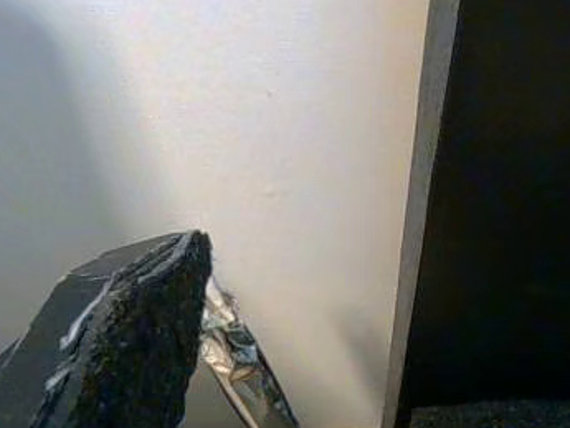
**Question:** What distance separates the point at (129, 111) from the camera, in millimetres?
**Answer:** approximately 410 millimetres

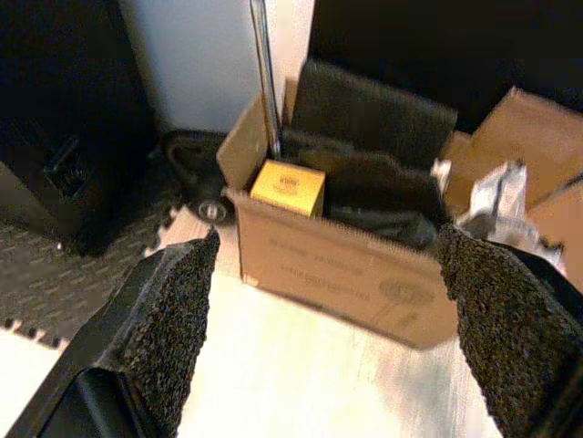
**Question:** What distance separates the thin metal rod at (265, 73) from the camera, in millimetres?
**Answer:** approximately 560 millimetres

